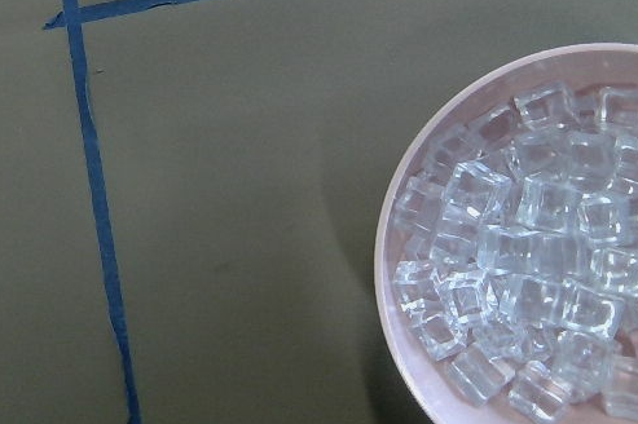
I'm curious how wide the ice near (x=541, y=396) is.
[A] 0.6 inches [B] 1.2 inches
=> B
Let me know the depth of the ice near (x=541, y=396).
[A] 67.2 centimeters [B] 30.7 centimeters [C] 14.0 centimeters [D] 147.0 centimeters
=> B
